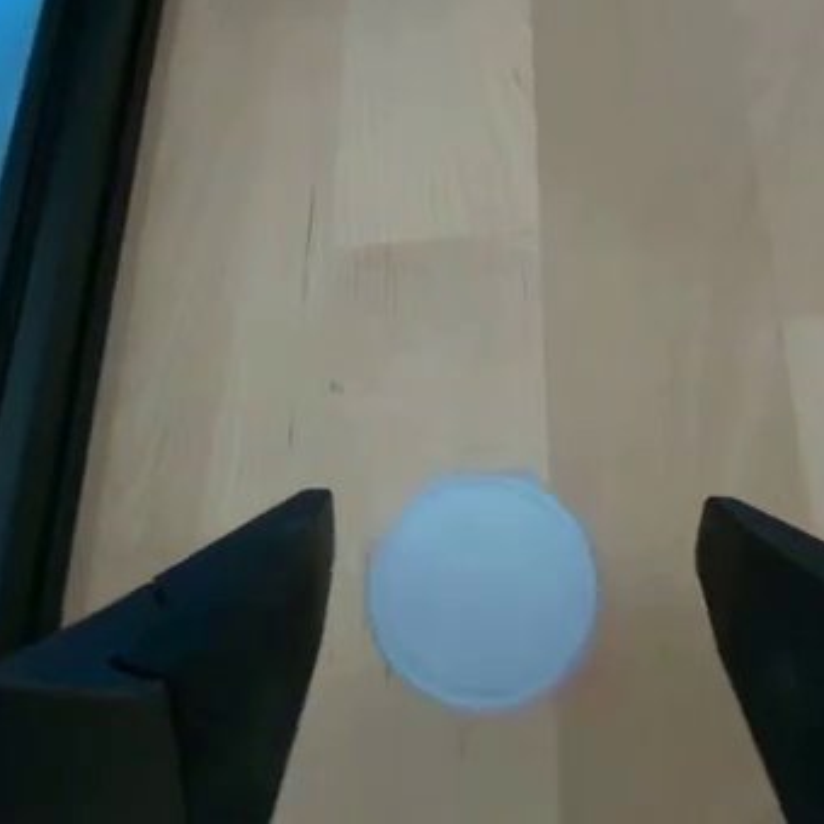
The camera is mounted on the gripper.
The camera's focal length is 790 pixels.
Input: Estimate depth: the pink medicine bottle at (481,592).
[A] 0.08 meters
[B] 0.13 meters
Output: A
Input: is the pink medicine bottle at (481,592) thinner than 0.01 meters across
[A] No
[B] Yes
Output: A
